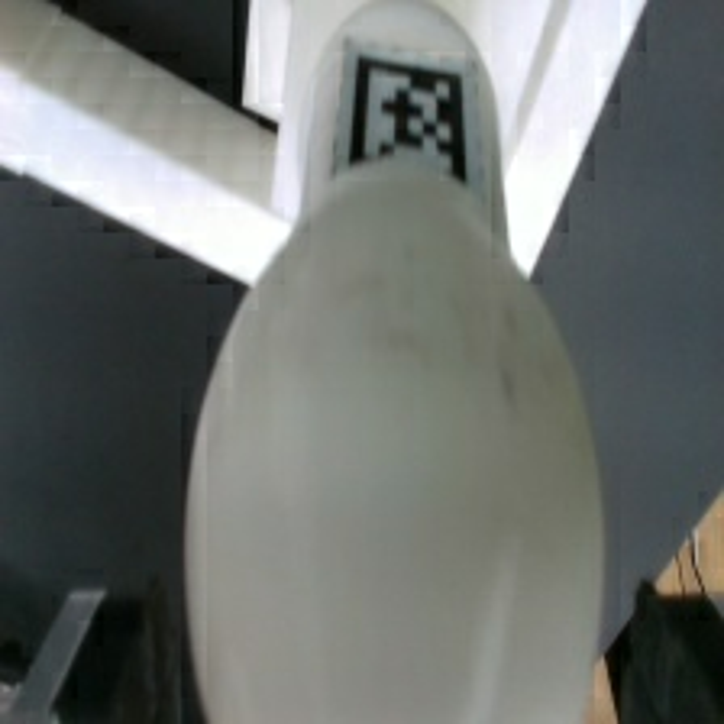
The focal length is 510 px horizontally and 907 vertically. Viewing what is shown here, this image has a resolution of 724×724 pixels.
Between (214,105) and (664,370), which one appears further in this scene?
(664,370)

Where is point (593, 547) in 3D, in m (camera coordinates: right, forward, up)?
(0.030, 0.069, -0.014)

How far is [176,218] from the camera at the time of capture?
173mm

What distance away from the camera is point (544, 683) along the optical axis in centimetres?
6.3

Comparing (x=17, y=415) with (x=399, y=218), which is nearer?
(x=399, y=218)

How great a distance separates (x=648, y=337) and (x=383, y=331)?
8.44 inches

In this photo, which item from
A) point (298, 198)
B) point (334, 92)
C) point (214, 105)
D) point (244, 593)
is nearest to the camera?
point (244, 593)

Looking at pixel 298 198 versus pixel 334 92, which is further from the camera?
pixel 298 198

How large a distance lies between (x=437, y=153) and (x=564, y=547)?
4.8cm

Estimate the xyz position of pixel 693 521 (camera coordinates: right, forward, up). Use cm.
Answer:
(18.1, 28.5, -5.2)

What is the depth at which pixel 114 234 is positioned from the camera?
8.40 inches

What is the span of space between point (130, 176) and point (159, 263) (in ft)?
0.179

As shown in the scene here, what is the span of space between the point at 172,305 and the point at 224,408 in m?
0.174

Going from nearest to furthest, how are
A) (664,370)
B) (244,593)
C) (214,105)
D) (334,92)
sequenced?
(244,593) → (334,92) → (214,105) → (664,370)

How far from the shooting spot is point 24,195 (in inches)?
8.11

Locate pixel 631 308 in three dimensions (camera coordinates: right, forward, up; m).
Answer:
(0.118, 0.229, 0.012)

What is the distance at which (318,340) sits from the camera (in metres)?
0.064

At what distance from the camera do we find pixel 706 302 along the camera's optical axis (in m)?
0.228

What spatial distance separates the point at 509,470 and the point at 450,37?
0.068 metres

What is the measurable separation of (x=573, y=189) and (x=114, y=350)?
0.675 feet

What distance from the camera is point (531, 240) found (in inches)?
6.93

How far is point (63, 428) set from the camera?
257 millimetres

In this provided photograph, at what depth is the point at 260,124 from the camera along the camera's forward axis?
7.28 inches
